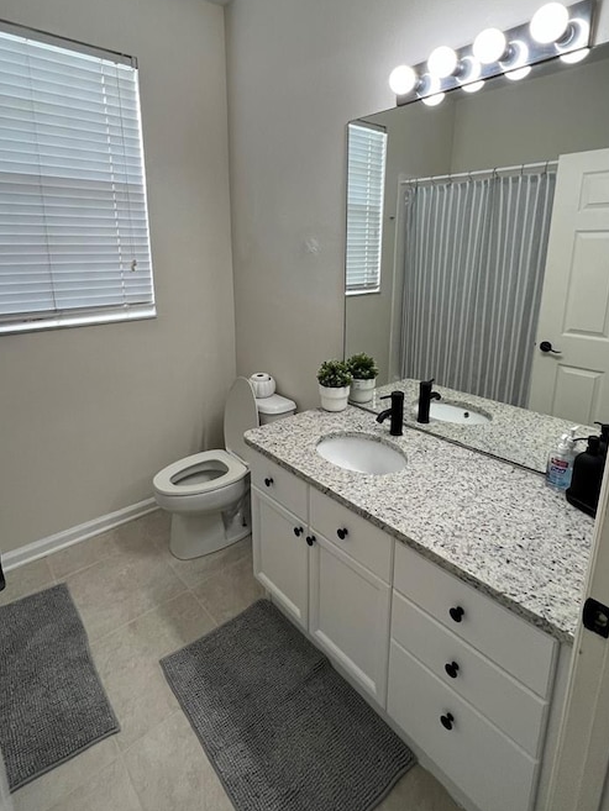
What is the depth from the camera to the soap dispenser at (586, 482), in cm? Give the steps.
Edges: (593, 436), (580, 511)
True span across the view ~ 20.8 cm
Span in pixels = sqrt((593 - 580)**2 + (511 - 436)**2) = 76 px
Focal length ~ 420 px
Depth = focal length * true span / span in pixels = 420 * 20.8 / 76 = 114.9 cm
